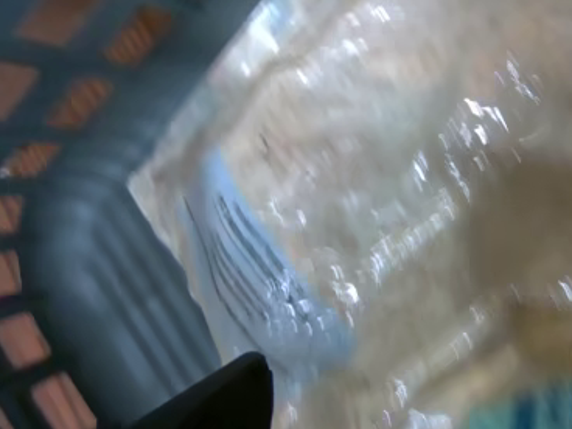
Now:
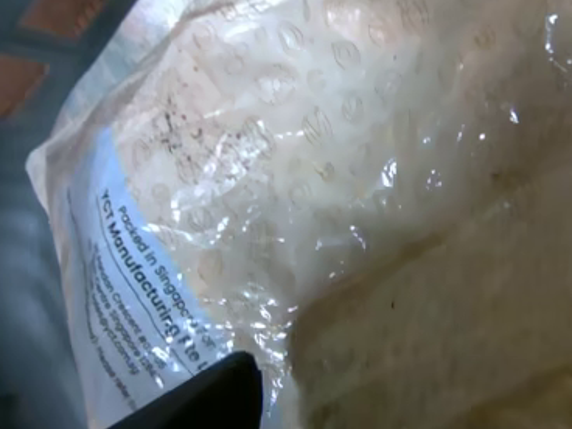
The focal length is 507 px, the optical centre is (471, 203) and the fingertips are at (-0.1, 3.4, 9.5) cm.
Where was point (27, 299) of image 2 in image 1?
[82, 275]
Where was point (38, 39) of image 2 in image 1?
[112, 68]
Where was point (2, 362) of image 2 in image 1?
[65, 325]
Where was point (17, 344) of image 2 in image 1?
[75, 310]
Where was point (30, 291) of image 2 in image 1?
[85, 268]
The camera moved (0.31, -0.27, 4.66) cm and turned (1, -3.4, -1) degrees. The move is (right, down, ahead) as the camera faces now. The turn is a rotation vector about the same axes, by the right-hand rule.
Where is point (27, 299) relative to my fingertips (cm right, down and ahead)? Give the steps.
Same point in image 1: (82, 275)
Lens distortion: small
Corrected for the turn = (82, 275) rotated by (-1, 3.4, 1) degrees = (126, 275)
Parallax in x = 126 - 27 = 99 px
Pixels from centre = 126 - 471 = -345 px
Depth = (focal length * move right - pixels from centre * move ahead) / parallax = (507 * 0.31 - (-345) * 4.66) / 99 = (157.17 - (-1607.7)) / 99 = 1764.87 / 99 = 17.8 cm
Right of the camera: about -15.8 cm
Down from the camera: about 3.4 cm
Offset = (right, down, depth) - fingertips = (-15.8, 3.4, 17.8) - (-0.1, 3.4, 9.5) = (-15.7, 0.0, 8.3) cm
Would the fingertips close on that exact spot? no
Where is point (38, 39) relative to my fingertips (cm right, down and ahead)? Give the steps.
Same point in image 1: (112, 68)
Lens distortion: small
Corrected for the turn = (112, 68) rotated by (-1, 3.4, 1) degrees = (159, 77)
Parallax in x = 159 - 38 = 121 px
Pixels from centre = 159 - 471 = -312 px
Depth = (focal length * move right - pixels from centre * move ahead) / parallax = (507 * 0.31 - (-312) * 4.66) / 121 = (157.17 - (-1453.92)) / 121 = 1611.09 / 121 = 13.3 cm
Right of the camera: about -11.6 cm
Down from the camera: about -4.4 cm
Offset = (right, down, depth) - fingertips = (-11.6, -4.4, 13.3) - (-0.1, 3.4, 9.5) = (-11.5, -7.8, 3.8) cm
Would the fingertips close on that exact spot? no
